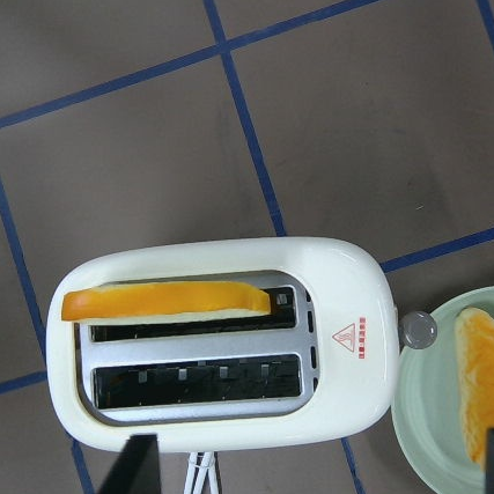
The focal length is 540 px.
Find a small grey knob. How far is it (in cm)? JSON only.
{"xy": [419, 331], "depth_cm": 34.5}
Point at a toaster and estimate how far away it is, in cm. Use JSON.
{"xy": [301, 374], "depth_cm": 33.2}
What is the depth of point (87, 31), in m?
0.506
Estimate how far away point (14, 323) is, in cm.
50.9
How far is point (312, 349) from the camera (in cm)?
33.4
